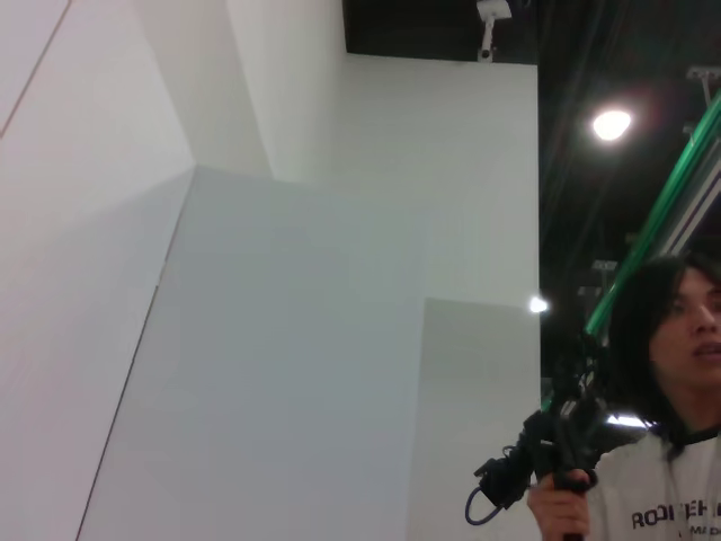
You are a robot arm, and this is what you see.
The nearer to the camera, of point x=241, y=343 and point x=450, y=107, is point x=241, y=343.
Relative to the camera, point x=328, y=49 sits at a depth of 236 cm.
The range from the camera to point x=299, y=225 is 109 cm.
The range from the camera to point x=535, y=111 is 256 cm.
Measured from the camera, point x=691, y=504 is 96 cm away.
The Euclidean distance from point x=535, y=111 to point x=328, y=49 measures 81 cm.
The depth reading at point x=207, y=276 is 103 cm.
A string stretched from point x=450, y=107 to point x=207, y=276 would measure 178 cm.
